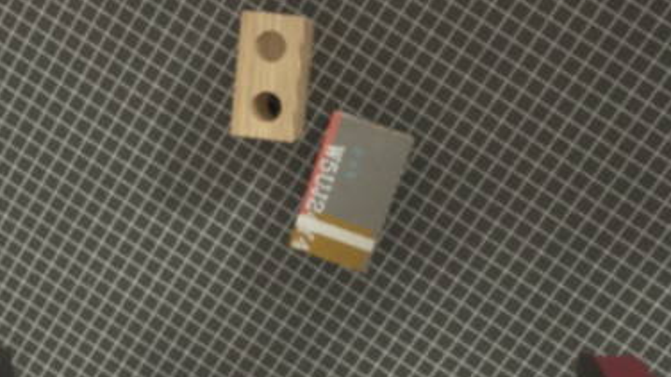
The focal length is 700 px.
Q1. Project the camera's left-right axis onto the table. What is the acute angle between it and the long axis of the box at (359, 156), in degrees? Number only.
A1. 71

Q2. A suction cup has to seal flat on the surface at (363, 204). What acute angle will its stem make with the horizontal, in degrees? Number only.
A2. 90

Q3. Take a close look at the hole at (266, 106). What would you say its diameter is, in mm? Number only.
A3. 18

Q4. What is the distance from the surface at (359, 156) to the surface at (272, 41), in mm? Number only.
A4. 82

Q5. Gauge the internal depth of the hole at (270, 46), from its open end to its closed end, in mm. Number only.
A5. 13

